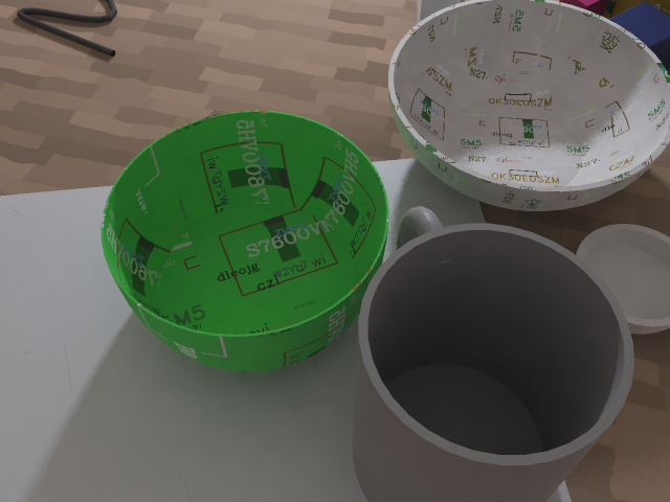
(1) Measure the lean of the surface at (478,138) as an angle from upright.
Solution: 90 degrees
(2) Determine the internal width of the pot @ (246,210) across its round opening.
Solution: 126 millimetres
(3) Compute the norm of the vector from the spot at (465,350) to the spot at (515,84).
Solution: 200 millimetres
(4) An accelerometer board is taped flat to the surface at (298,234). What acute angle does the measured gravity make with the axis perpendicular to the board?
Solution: 0 degrees
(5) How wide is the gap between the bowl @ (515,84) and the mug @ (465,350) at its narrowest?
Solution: 52 millimetres
